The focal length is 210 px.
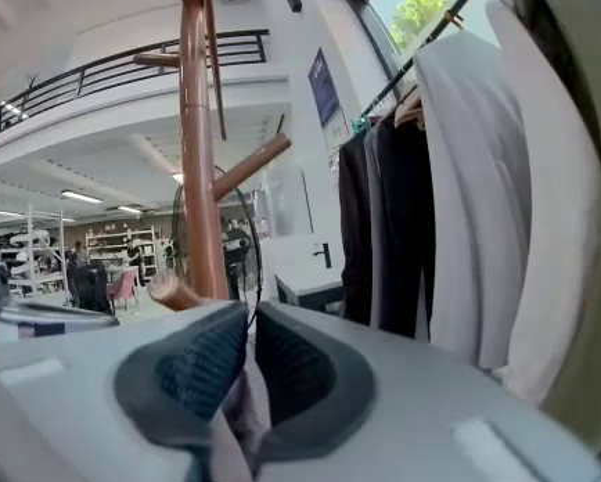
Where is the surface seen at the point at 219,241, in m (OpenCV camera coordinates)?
(-0.071, 0.002, 0.177)

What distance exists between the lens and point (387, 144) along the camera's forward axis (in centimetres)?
48.6

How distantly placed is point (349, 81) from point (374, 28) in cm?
49.6

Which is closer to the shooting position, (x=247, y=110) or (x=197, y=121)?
(x=197, y=121)

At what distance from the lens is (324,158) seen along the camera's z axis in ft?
4.502

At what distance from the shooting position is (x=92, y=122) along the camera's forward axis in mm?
1246

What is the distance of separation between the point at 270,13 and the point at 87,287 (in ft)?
13.699

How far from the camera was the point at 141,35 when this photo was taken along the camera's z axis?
1455 mm

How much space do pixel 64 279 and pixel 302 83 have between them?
11.993 feet

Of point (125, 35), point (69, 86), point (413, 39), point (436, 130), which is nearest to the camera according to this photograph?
point (436, 130)

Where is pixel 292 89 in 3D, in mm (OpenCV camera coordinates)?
(-15, -1389, 1635)

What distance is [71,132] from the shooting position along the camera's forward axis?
118.5cm

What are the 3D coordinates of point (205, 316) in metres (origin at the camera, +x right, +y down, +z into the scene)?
(-0.042, 0.036, 0.089)

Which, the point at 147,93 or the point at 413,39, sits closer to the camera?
the point at 413,39

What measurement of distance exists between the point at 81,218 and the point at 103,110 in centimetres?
317.0

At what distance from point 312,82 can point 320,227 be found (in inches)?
43.36

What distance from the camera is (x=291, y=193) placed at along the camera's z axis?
1934 mm

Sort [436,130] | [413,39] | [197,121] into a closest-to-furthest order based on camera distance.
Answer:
1. [197,121]
2. [436,130]
3. [413,39]

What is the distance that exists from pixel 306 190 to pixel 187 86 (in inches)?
70.66

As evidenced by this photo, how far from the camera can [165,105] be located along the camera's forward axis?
145.0 cm

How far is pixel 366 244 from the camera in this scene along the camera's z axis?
0.626 m

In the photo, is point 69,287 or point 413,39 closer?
point 413,39

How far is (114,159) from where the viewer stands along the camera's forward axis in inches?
88.86
